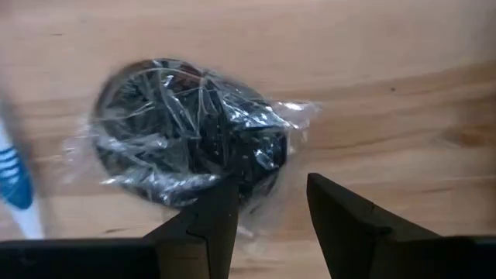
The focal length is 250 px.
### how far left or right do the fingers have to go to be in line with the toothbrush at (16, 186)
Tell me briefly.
0.132 meters to the left.

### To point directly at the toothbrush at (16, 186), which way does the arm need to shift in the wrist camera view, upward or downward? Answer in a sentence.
Nudge it down.

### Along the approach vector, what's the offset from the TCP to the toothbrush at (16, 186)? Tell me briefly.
0.016 meters ahead.

